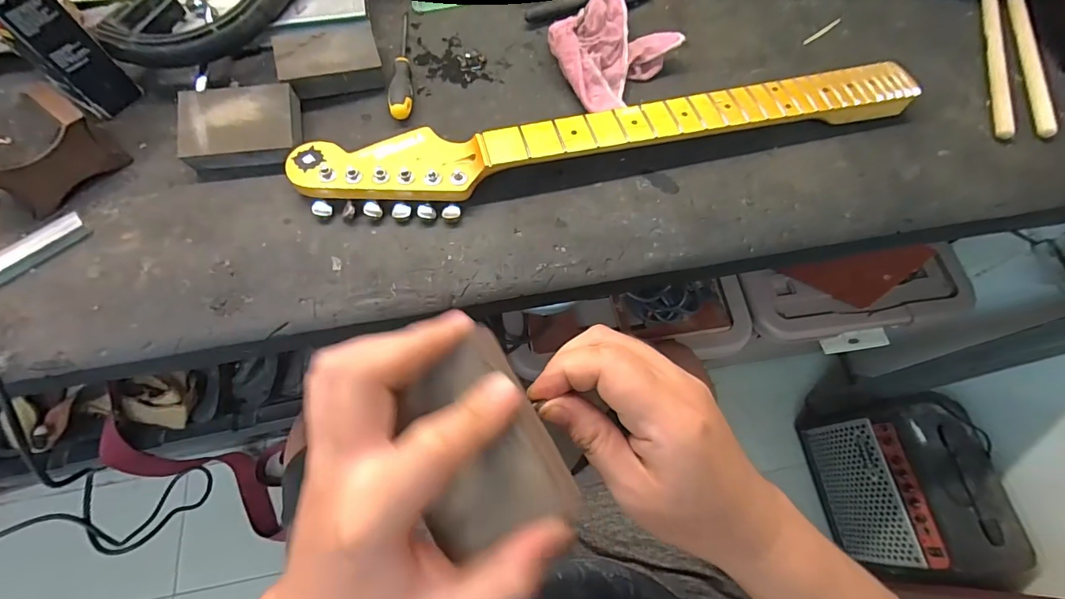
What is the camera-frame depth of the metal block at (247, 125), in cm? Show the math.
Edges: (176, 131), (302, 131)
True size across the view ≈ 12.1 cm
Apparent size = 302 - 176 = 126 px
Focal length ≈ 450 px
Depth = focal length * true size / apparent size = 450 * 12.1 / 126 = 43.2 cm
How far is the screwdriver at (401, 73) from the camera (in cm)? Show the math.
Edges: (405, 12), (404, 121)
True size across the view ≈ 11.9 cm
Apparent size = sqrt((405 - 404)^2 + (121 - 12)^2) = 109 px
Depth = focal length * true size / apparent size = 450 * 11.9 / 109 = 49.1 cm
